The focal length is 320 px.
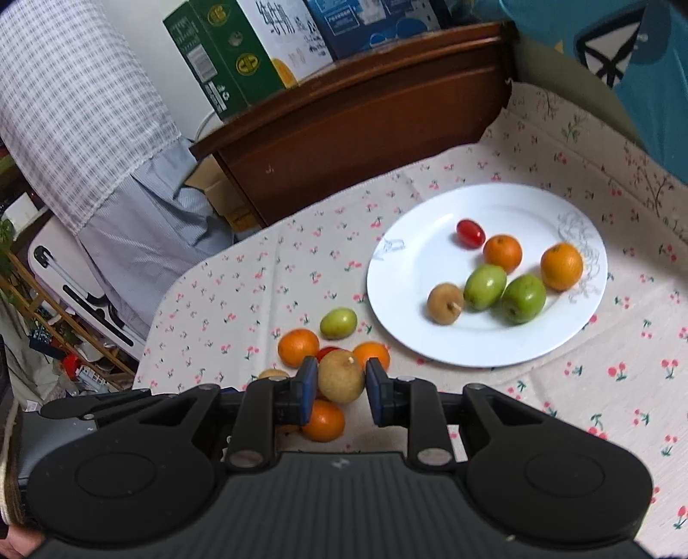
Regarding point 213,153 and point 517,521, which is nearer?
point 517,521

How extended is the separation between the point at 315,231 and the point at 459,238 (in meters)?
0.18

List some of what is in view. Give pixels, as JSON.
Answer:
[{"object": "blue-and-white checked fabric", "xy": [77, 107]}]

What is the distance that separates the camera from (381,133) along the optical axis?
40.4cm

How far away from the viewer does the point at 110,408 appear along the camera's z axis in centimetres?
15.4

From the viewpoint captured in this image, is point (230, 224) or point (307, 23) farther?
point (230, 224)

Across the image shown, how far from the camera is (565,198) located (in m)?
0.26

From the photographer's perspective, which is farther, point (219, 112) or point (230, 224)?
point (230, 224)

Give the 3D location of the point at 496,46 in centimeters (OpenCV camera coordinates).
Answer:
(20.2, -31.4, 28.8)

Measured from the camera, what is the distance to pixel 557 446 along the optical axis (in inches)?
2.02

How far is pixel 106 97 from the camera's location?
45.0cm

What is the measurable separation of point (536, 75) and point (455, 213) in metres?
0.22

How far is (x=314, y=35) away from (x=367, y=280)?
0.54 meters

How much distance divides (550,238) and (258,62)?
0.39 m

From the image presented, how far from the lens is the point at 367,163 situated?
441 mm

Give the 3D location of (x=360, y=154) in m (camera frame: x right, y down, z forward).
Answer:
(0.030, -0.193, 0.431)

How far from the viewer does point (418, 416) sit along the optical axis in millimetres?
76

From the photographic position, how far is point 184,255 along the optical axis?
64.6 centimetres
